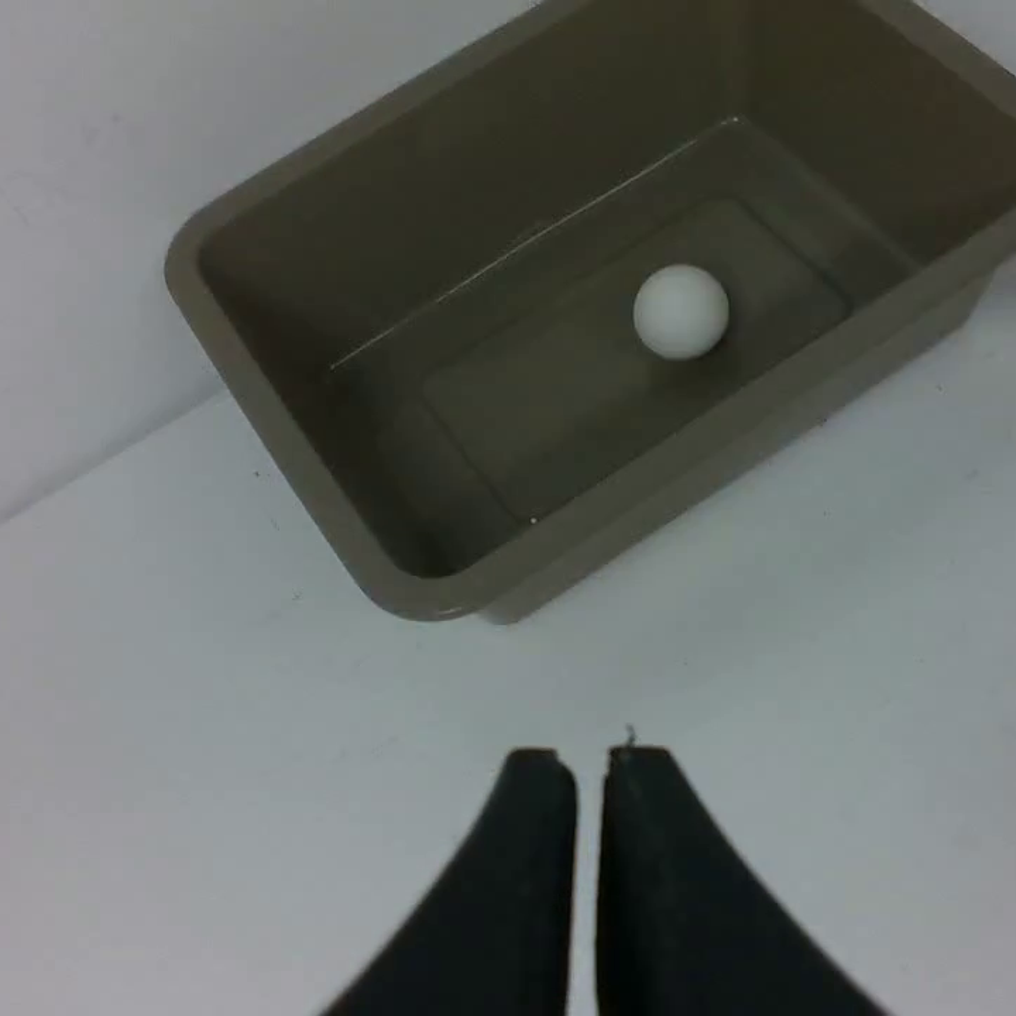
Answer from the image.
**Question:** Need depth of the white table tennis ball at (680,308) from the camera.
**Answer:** 52.0 cm

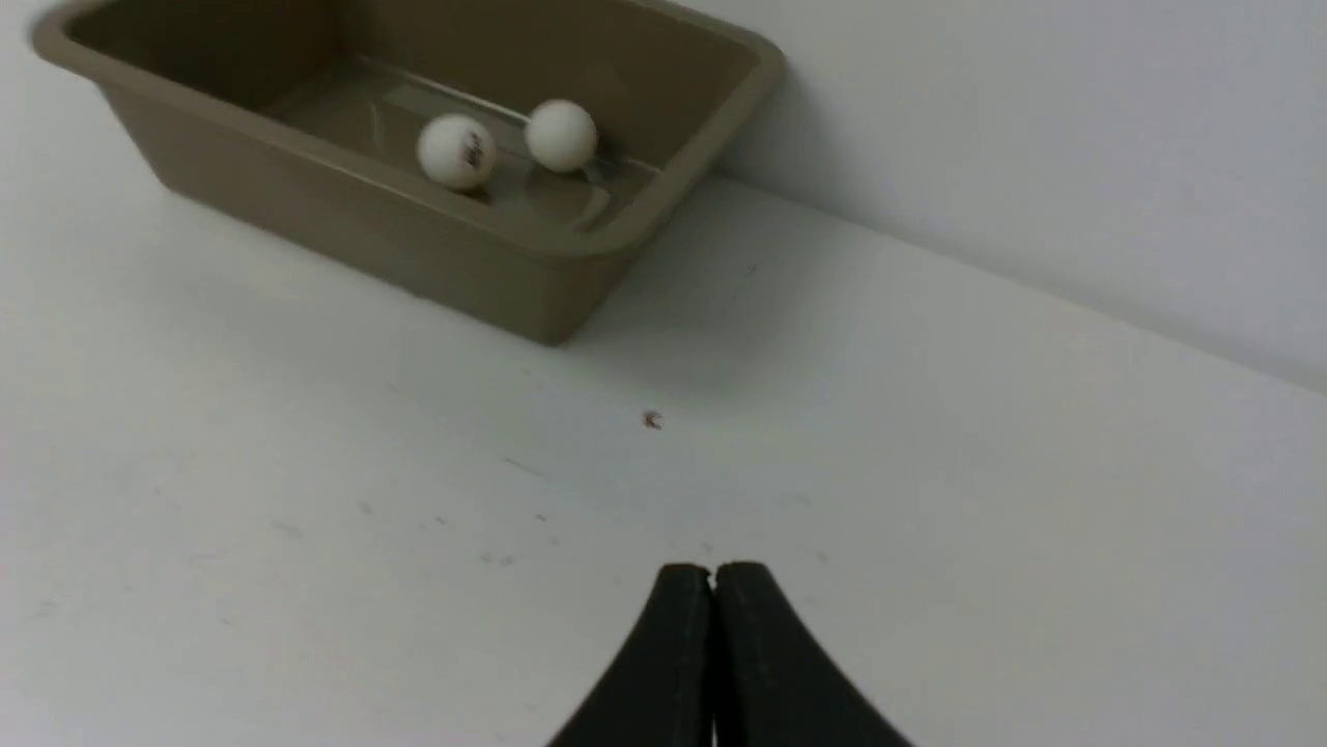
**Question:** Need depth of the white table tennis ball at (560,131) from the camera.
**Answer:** 52.8 cm

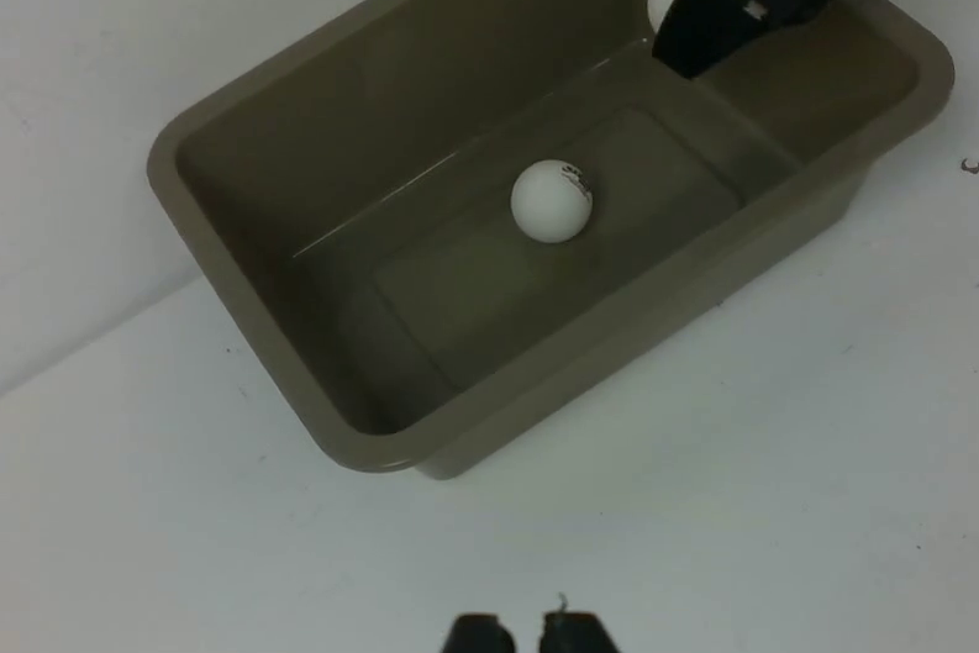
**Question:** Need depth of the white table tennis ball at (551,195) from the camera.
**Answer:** 53.1 cm

